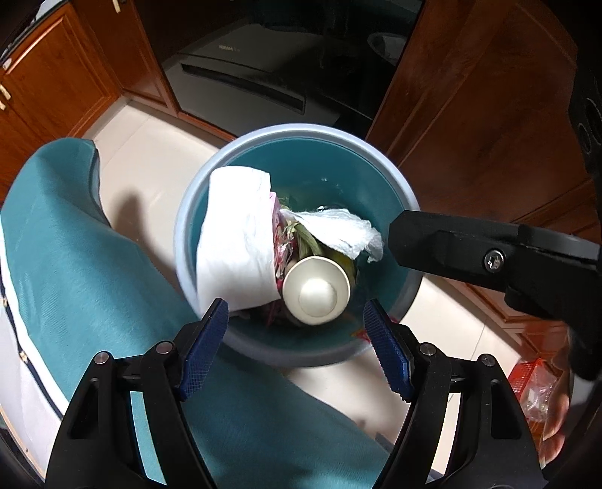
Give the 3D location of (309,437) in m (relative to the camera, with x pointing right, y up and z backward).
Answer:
(0.013, -0.161, -0.143)

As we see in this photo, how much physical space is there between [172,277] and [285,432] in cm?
59.7

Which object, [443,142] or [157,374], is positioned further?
[443,142]

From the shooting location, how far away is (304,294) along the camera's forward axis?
0.237 m

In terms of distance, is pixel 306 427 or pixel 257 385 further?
pixel 257 385

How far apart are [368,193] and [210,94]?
473mm

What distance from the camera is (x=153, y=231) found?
25.31 inches

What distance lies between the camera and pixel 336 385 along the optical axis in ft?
1.792

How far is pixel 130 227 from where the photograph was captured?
640 mm

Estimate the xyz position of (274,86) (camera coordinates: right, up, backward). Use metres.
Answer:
(-0.035, 0.281, -0.342)

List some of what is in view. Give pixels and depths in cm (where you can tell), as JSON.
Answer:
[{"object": "grey appliance", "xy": [244, 75], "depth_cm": 34.7}, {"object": "red basket", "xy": [526, 376]}, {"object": "teal cloth-covered seat", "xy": [94, 263]}, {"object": "folded white paper towel", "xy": [237, 241], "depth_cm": 19.2}, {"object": "white paper cup", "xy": [316, 293], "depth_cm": 23.7}, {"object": "round blue-grey trash bin", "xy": [301, 130], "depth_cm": 22.1}]

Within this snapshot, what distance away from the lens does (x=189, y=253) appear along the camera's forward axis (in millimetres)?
187

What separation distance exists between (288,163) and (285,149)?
2.2cm

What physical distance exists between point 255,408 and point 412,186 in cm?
39.8

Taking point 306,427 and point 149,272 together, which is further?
point 149,272

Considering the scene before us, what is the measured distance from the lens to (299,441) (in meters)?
0.132

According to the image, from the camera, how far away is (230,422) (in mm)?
114

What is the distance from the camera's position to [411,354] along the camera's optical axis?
0.221 ft
